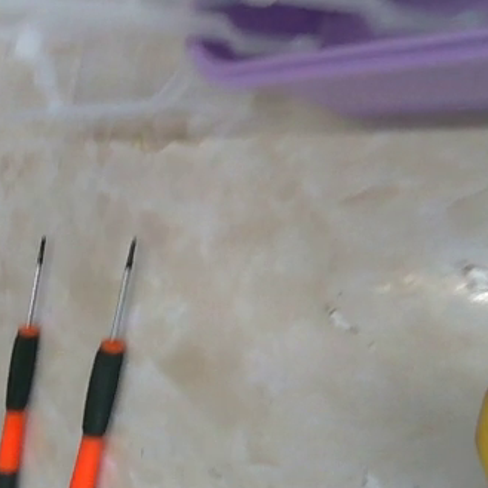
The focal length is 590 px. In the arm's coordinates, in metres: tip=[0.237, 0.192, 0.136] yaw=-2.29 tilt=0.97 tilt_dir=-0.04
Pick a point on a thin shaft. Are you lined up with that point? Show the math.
Thin shaft: at (126, 272)
Going straight down, the gripper lands at: (459, 375)
Offset right in the image: about -0.150 m
Offset up in the image: about 0.044 m
Image right, in the arm's axes = (cos(yaw), sin(yaw)) = (cos(-2.29), sin(-2.29)) = (-0.659, -0.752)
Image up, in the arm's axes = (-sin(yaw), cos(yaw)) = (0.752, -0.659)
Move = offset right * image right + offset up * image up = -0.150 * (-0.659, -0.752) + 0.044 * (0.752, -0.659) = (0.132, 0.084) m
Target = tip + move = (0.237, 0.192) + (0.132, 0.084) = (0.369, 0.276) m
Distance to move = sqrt(0.132^2 + 0.084^2) = 0.156 m
Lined up (within 0.02 m)? 0.156 >= 0.02, so no
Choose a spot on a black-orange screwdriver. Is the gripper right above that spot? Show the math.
Black-orange screwdriver: at (5, 484)
Going straight down, the gripper lands at: (459, 375)
Offset right in the image: about -0.240 m
Offset up in the image: about -0.065 m
Image right, in the arm's axes = (cos(yaw), sin(yaw)) = (cos(-2.29), sin(-2.29)) = (-0.659, -0.752)
Image up, in the arm's axes = (-sin(yaw), cos(yaw)) = (0.752, -0.659)
Move = offset right * image right + offset up * image up = -0.240 * (-0.659, -0.752) + (-0.065) * (0.752, -0.659) = (0.109, 0.223) m
Target = tip + move = (0.237, 0.192) + (0.109, 0.223) = (0.346, 0.415) m
Distance to move = sqrt(0.109^2 + 0.223^2) = 0.248 m
Lined up (within 0.02 m)? 0.248 >= 0.02, so no
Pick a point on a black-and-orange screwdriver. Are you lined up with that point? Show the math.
Black-and-orange screwdriver: at (110, 356)
Going straight down, the gripper lands at: (459, 375)
Offset right in the image: about -0.155 m
Offset up in the image: about 0.004 m
Image right, in the arm's axes = (cos(yaw), sin(yaw)) = (cos(-2.29), sin(-2.29)) = (-0.659, -0.752)
Image up, in the arm's axes = (-sin(yaw), cos(yaw)) = (0.752, -0.659)
Move = offset right * image right + offset up * image up = -0.155 * (-0.659, -0.752) + 0.004 * (0.752, -0.659) = (0.105, 0.114) m
Target = tip + move = (0.237, 0.192) + (0.105, 0.114) = (0.342, 0.306) m
Distance to move = sqrt(0.105^2 + 0.114^2) = 0.155 m
Lined up (within 0.02 m)? 0.155 >= 0.02, so no
